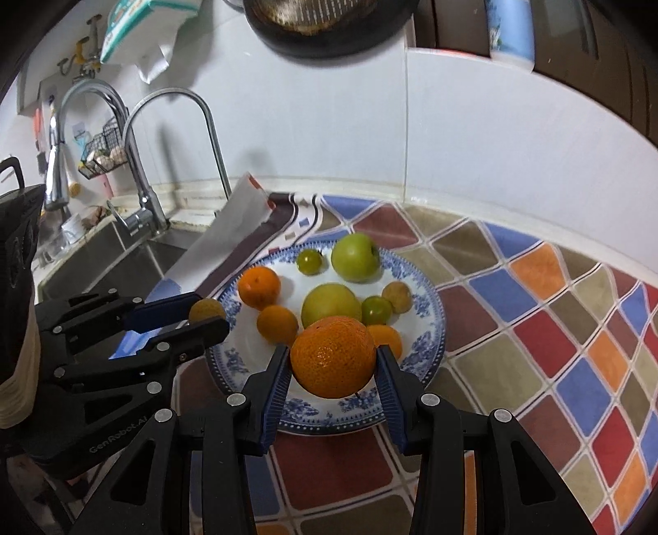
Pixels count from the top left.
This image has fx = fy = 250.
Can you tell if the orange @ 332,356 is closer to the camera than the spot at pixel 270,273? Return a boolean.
true
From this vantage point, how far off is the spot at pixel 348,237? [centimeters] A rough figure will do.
about 25 centimeters
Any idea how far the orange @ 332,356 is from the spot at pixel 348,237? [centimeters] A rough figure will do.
about 16 centimeters
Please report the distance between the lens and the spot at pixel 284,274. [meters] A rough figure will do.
about 0.28 meters
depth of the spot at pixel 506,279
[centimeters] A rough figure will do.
about 25 centimeters
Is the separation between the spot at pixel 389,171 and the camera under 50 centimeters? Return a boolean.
true
